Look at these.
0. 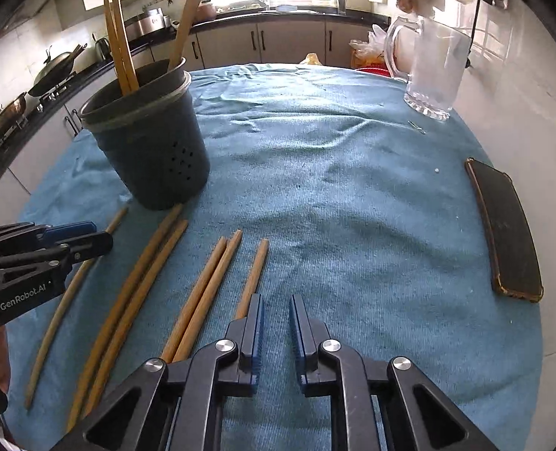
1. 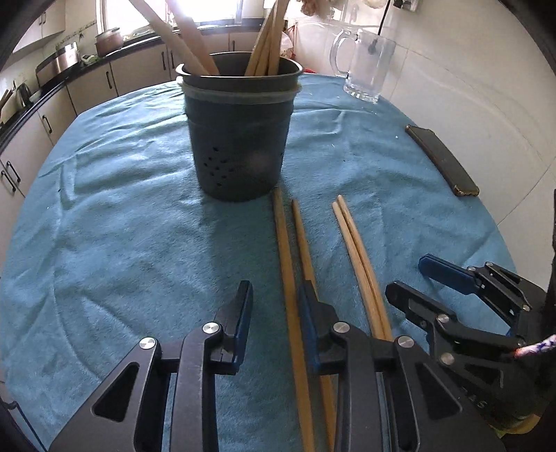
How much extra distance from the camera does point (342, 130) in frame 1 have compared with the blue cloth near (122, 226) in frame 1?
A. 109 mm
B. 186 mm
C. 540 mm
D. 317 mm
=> A
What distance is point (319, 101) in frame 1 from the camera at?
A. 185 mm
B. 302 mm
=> B
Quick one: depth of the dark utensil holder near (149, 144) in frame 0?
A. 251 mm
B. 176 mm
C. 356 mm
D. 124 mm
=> D
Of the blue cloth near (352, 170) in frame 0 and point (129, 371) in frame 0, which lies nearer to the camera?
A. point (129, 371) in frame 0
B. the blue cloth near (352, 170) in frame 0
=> A
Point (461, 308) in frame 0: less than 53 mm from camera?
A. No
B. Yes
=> A
